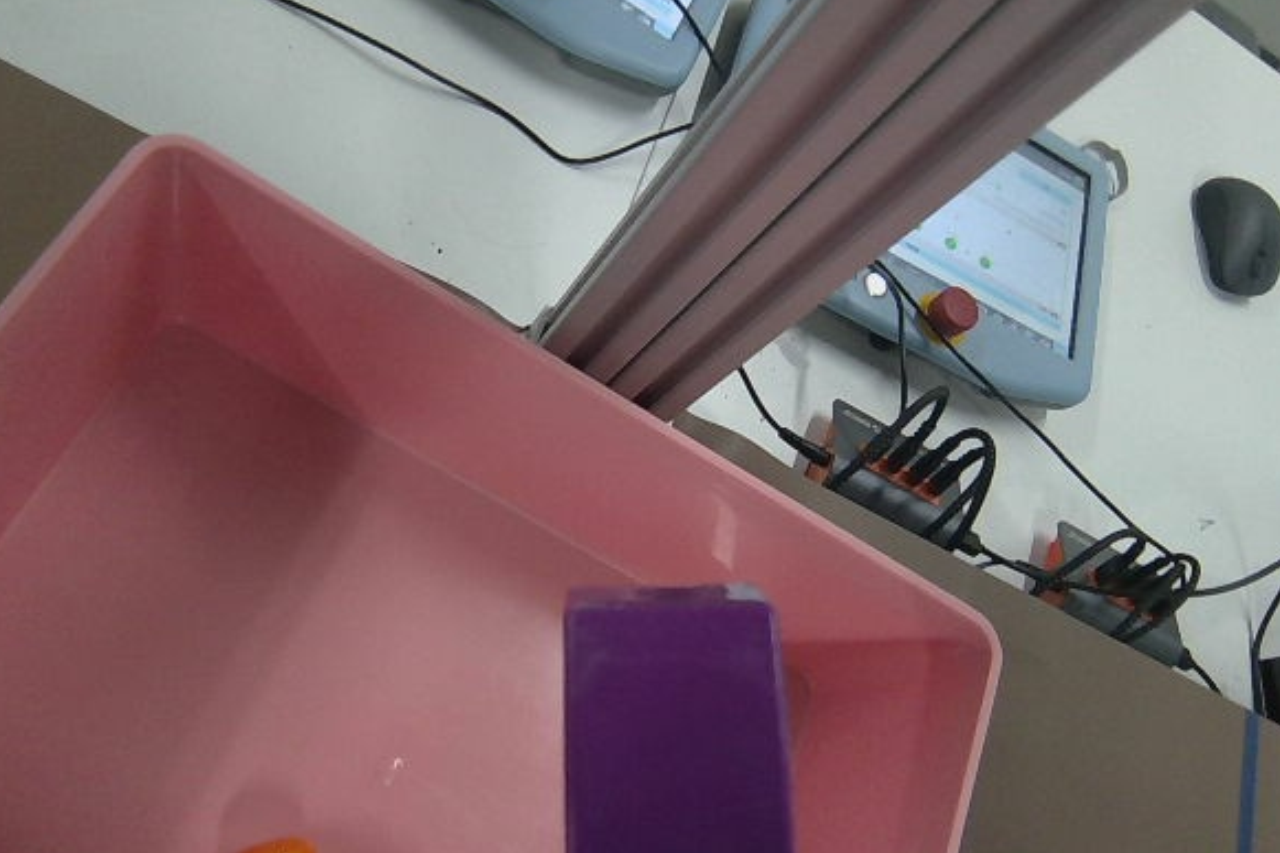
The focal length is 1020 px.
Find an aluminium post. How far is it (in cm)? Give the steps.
Location: (871, 144)
Opposite edges: (794, 5), (947, 199)
Size in pixels = √((947 - 794)² + (199 - 5)²) = 247 px
Physical size ≈ 6.4 cm
Depth = focal length · physical size / size in pixels = 1020 · 6.4 / 247 = 26.4 cm
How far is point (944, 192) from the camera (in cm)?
26.8
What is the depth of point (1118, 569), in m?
0.622
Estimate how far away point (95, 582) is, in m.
0.344
